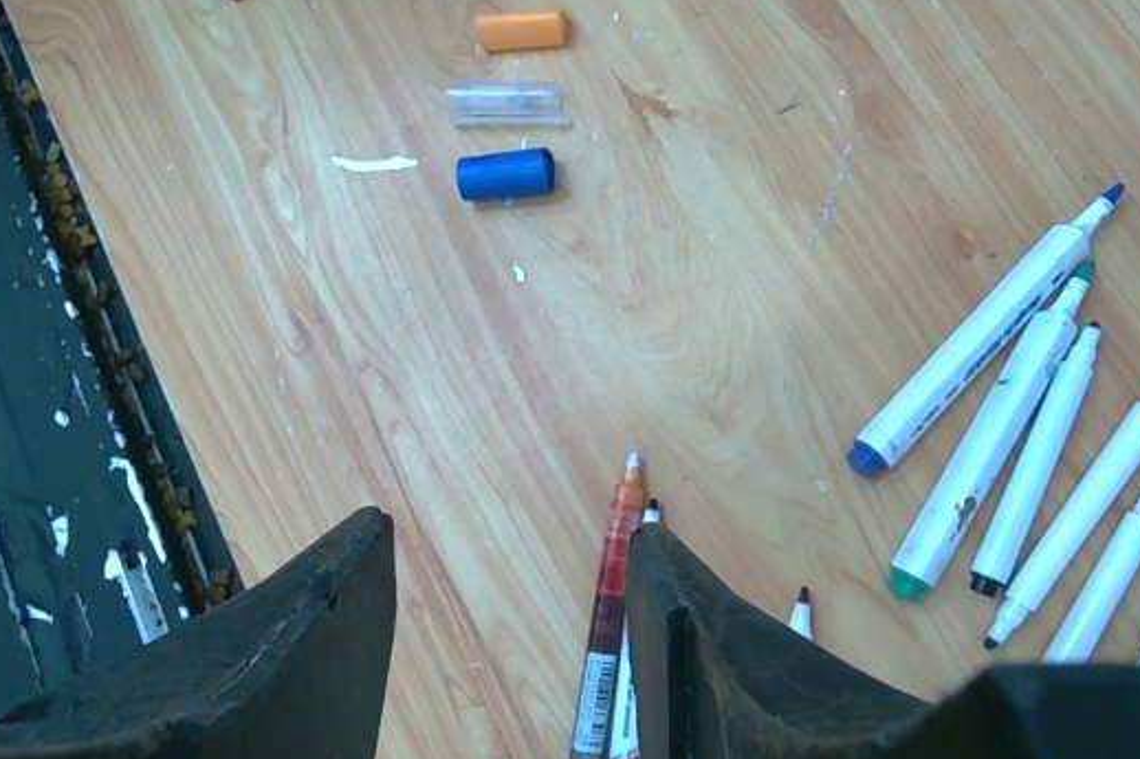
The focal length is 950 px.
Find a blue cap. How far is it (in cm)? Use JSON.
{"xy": [498, 177], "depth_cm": 31.4}
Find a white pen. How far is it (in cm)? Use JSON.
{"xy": [991, 568], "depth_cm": 26.3}
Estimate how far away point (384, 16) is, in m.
0.350
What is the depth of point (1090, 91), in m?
0.284
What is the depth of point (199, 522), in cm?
34.2
